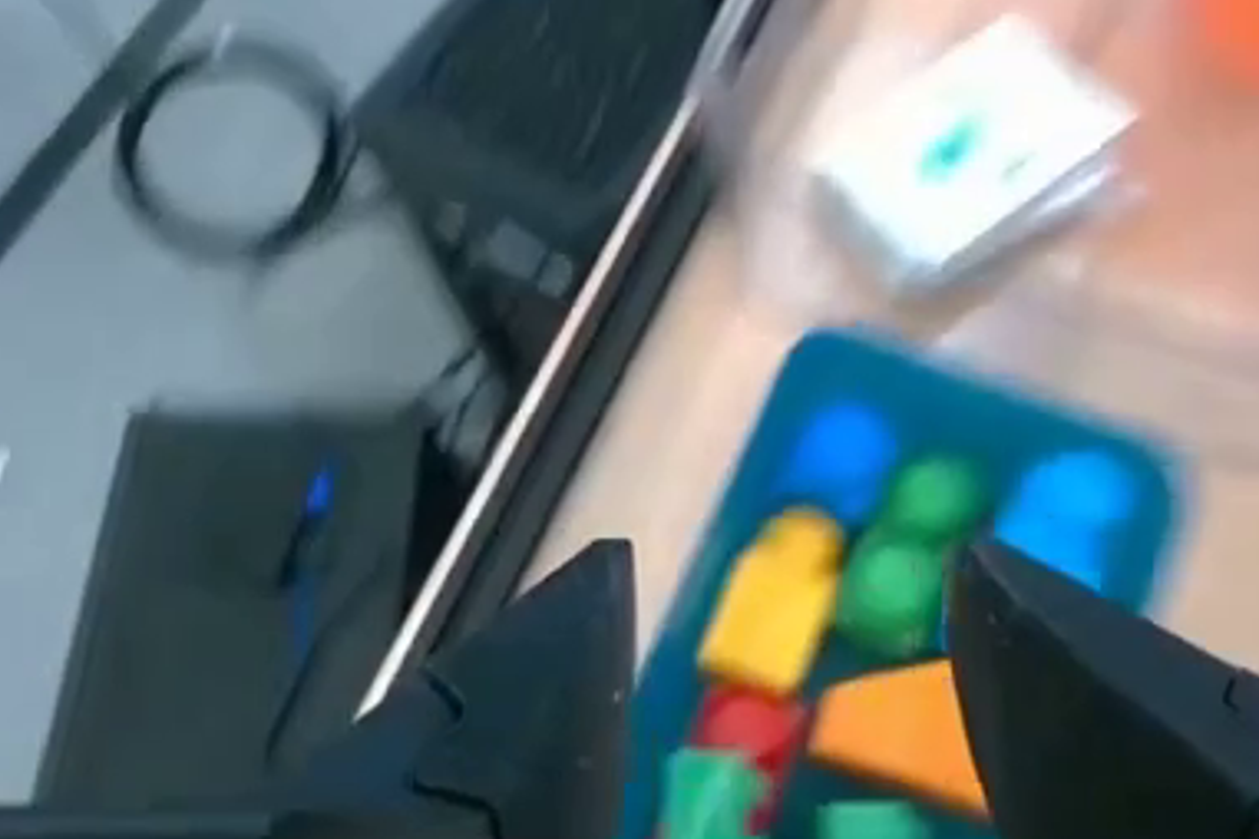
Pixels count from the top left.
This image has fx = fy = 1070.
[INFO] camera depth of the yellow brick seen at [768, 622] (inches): 13.3
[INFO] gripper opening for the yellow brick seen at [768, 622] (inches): 1.3
